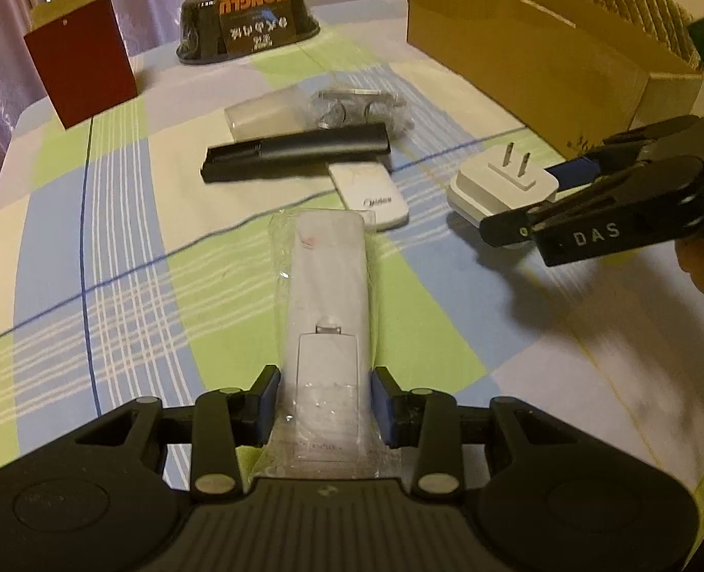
Find the distance between the adapter and the camera. Round it. It may not be in the frame, in which case answer "not visible". Answer: Roughly 21 centimetres from the viewpoint.
How far apart, point to point, are the spot at pixel (x=115, y=367) and the spot at pixel (x=375, y=446)? Round it. Answer: Looks like 17 centimetres.
Okay, the spot at pixel (x=169, y=268) versus the spot at pixel (x=562, y=6): which one's closer to the camera? Answer: The closer one is the spot at pixel (x=169, y=268).
